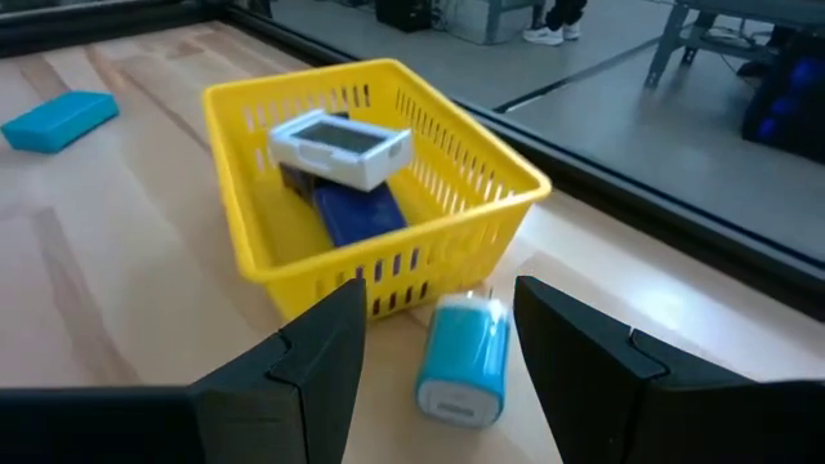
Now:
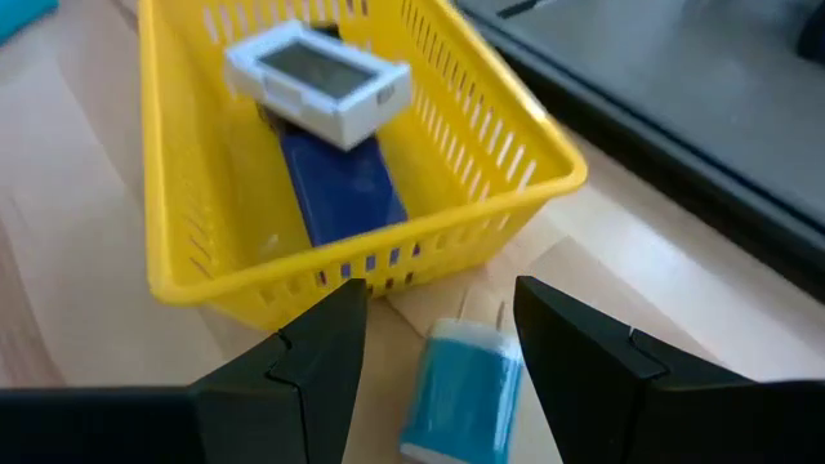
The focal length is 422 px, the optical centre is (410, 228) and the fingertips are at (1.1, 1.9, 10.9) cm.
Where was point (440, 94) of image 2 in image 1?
[433, 156]
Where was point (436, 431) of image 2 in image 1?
[444, 366]
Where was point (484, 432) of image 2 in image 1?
[481, 361]
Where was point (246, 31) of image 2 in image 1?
[278, 120]
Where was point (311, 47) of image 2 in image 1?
[333, 124]
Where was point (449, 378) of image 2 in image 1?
[450, 330]
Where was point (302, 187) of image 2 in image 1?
[332, 221]
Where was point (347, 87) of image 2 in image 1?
[366, 146]
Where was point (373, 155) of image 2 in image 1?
[387, 198]
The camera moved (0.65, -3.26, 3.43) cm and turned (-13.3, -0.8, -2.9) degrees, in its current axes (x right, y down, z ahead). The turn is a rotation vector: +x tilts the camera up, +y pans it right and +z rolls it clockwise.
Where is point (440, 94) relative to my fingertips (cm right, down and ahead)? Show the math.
Match in image 1: (433, 156)
Lens distortion: small
Corrected for the turn = (433, 156) rotated by (13.3, 0.8, 2.9) degrees = (447, 50)
Disparity in y = 50 − 94 = -44 px
Pixels from centre = 50 − 228 = -178 px
Depth = (focal length × move down − pixels from centre × move ahead) ÷ disparity = (422 × (-3.26) − (-178) × 3.43) ÷ (-44) = (-1375.72 − (-610.54)) ÷ (-44) = -765.18 ÷ (-44) = 17.4 cm
Right of the camera = (x − centre x) × depth ÷ focal length = (440 − 410) × 17.4 ÷ 422 = 1.2 cm
Down from the camera = (y − centre y) × depth ÷ focal length = (94 − 228) × 17.4 ÷ 422 = -5.5 cm
Offset = (right, down, depth) − fingertips = (1.2, -5.5, 17.4) − (1.1, 1.9, 10.9) = (0.1, -7.4, 6.5) cm
Is that point where the fingertips would close? no
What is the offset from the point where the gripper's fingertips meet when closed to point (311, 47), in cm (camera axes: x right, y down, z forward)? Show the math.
Match in image 1: (333, 124)
Lens distortion: small
Corrected for the turn = (333, 124) rotated by (13.3, 0.8, 2.9) degrees = (341, 8)
Disparity in y = 8 − 47 = -39 px
Pixels from centre = 8 − 228 = -220 px
Depth = (focal length × move down − pixels from centre × move ahead) ÷ disparity = (422 × (-3.26) − (-220) × 3.43) ÷ (-39) = (-1375.72 − (-754.6)) ÷ (-39) = -621.12 ÷ (-39) = 15.9 cm
Right of the camera = (x − centre x) × depth ÷ focal length = (311 − 410) × 15.9 ÷ 422 = -3.7 cm
Down from the camera = (y − centre y) × depth ÷ focal length = (47 − 228) × 15.9 ÷ 422 = -6.8 cm
Offset = (right, down, depth) − fingertips = (-3.7, -6.8, 15.9) − (1.1, 1.9, 10.9) = (-4.8, -8.7, 5.0) cm
Is that point where the fingertips would close? no
